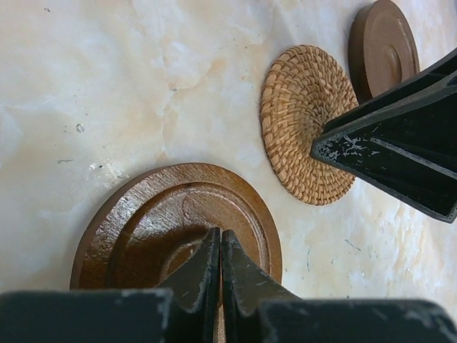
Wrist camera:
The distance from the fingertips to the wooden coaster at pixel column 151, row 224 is 3 cm.
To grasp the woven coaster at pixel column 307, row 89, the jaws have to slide right.
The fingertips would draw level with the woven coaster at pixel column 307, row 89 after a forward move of 10 cm.
